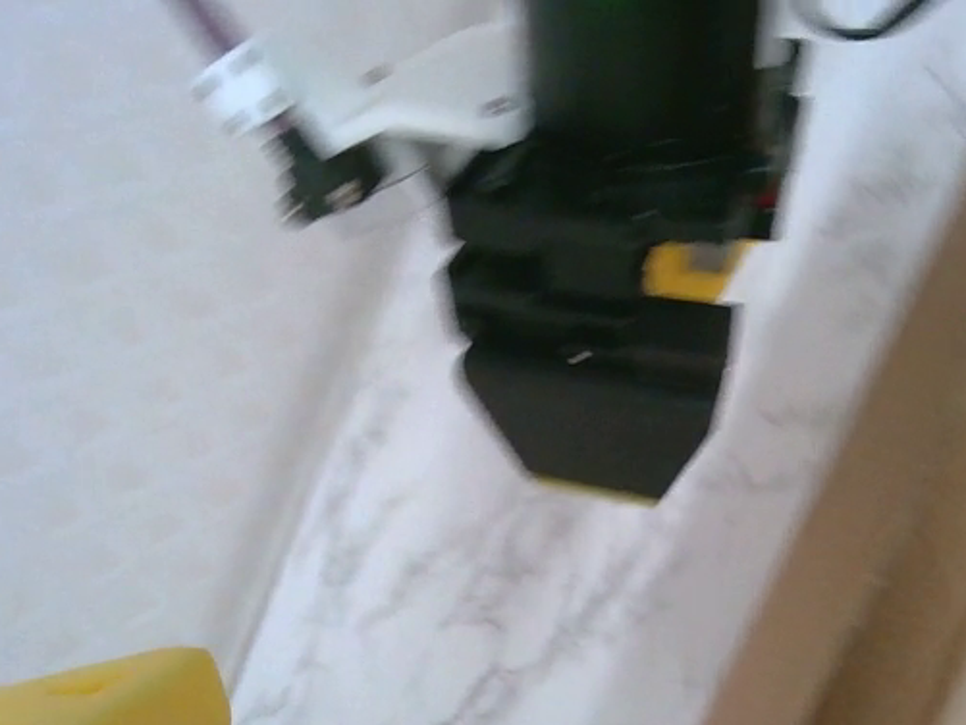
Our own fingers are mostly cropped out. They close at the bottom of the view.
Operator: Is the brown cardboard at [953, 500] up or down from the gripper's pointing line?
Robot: down
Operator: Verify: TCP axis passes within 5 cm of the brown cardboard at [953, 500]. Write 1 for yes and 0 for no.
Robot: 0
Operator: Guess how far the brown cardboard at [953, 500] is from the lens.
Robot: 18.3 cm
